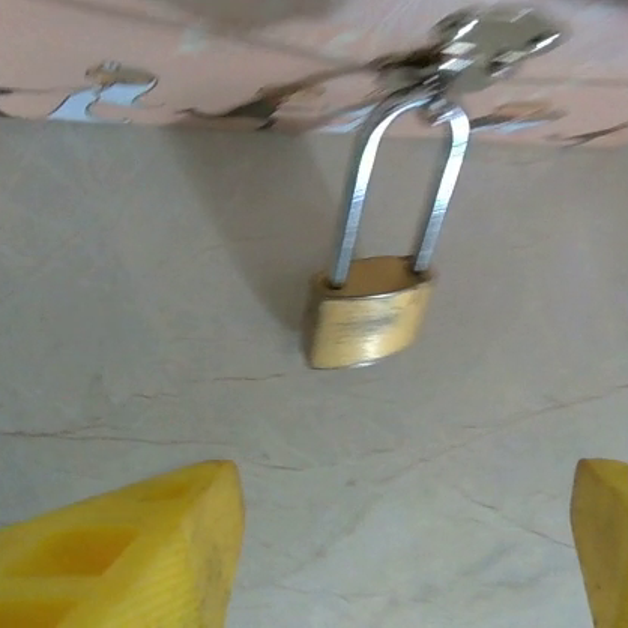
How far from the tips of my gripper is the brass padlock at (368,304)?
Approximately 5.1 cm

Figure out the distance from the fingertips to the shackle.
Approximately 6.8 cm

